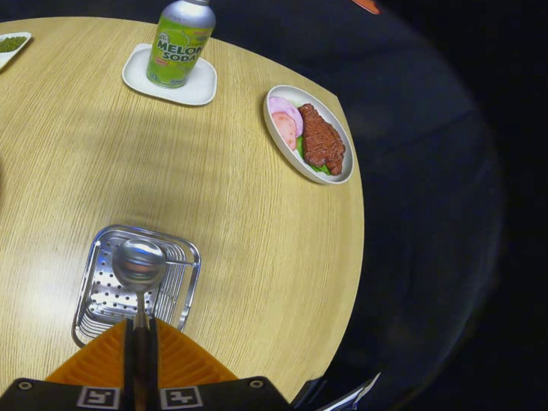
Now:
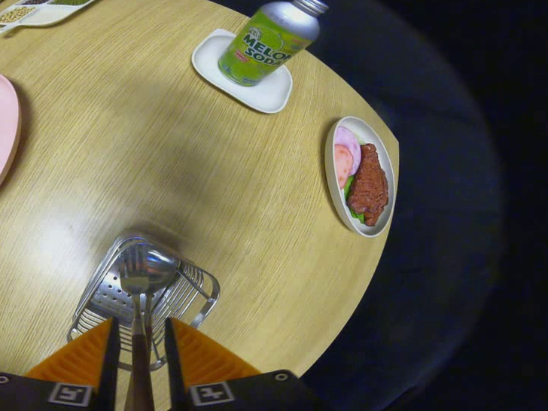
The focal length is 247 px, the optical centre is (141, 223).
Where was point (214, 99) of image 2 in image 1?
[152, 106]
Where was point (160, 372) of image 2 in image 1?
hidden
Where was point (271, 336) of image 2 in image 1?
[290, 308]
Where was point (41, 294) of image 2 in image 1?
[46, 321]
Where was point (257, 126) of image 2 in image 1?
[197, 118]
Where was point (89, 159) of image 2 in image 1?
[56, 185]
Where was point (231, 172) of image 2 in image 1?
[186, 164]
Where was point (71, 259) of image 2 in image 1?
[64, 280]
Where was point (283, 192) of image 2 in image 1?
[242, 169]
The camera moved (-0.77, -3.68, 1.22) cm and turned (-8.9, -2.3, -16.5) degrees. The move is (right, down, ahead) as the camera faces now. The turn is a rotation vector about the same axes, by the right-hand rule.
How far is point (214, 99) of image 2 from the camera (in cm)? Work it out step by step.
In image 1: (152, 106)
Lens distortion: too large to triangulate
Depth by eye ~ 24.7 cm
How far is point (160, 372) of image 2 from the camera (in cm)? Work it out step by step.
In image 1: hidden, so can't triangulate
Depth by eye ~ 25.4 cm
